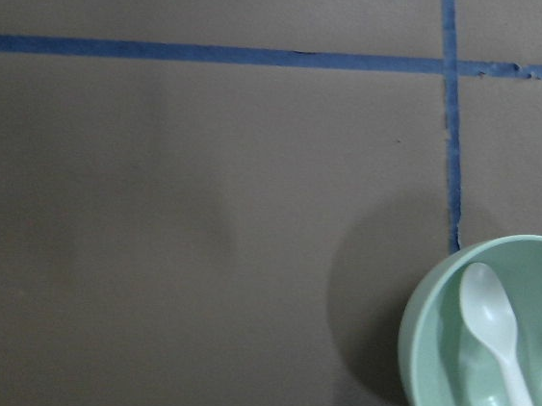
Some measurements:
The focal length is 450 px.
How far is the spot at pixel (154,210) from the spot at pixel (425,296)?
A) 97 millimeters B) 156 millimeters C) 403 millimeters D) 251 millimeters
Answer: B
How far is the spot at pixel (264,31) from the spot at pixel (52,179)?
A) 99 millimeters B) 149 millimeters C) 338 millimeters D) 225 millimeters
Answer: B
How far is the spot at pixel (41,296) from the spot at pixel (185,72)?
A) 149 millimeters B) 34 millimeters C) 16 millimeters D) 71 millimeters
Answer: A
Is it the spot at pixel (264,31) or the spot at pixel (425,296) that's closer to the camera?
A) the spot at pixel (425,296) B) the spot at pixel (264,31)
Answer: A
is the camera less than 520 millimeters away from the spot at pixel (185,72)
A) Yes B) No
Answer: A
Is the spot at pixel (419,267) more than 200 millimeters from where the picture was taken?
A) No B) Yes
Answer: B
